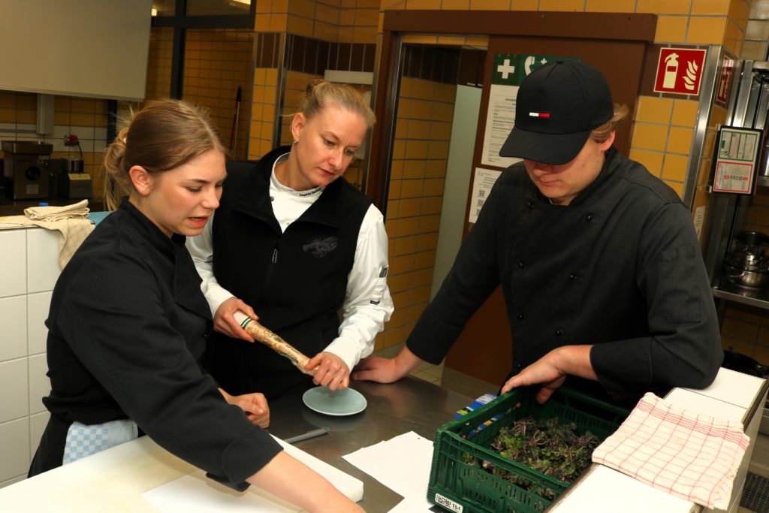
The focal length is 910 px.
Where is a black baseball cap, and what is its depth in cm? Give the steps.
Location: (557, 113)
Endpoints: (517, 156), (597, 69)
Span in the image = sqrt((597 - 517)^2 + (156 - 69)^2) = 118 px
Real span: about 27.6 cm
Depth = focal length * real span / span in the image = 910 * 27.6 / 118 = 212.8 cm
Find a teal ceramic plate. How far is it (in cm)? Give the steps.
Location: (334, 401)
Endpoints: (301, 398), (365, 404)
Span in the image = sqrt((365 - 301)^2 + (404 - 398)^2) = 64 px
Real span: about 16.5 cm
Depth = focal length * real span / span in the image = 910 * 16.5 / 64 = 234.6 cm
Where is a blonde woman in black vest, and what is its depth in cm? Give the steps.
Location: (298, 253)
Endpoints: (273, 396), (328, 82)
Span in the image = sqrt((328 - 273)^2 + (396 - 82)^2) = 319 px
Real span: about 89.6 cm
Depth = focal length * real span / span in the image = 910 * 89.6 / 319 = 255.6 cm
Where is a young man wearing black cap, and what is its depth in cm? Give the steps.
Location: (577, 257)
Endpoints: (544, 66), (611, 398)
Span in the image = sqrt((611 - 544)^2 + (398 - 66)^2) = 339 px
Real span: about 84.2 cm
Depth = focal length * real span / span in the image = 910 * 84.2 / 339 = 226.0 cm
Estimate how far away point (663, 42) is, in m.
3.548
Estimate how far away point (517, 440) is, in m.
2.011
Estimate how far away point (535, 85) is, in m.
2.138
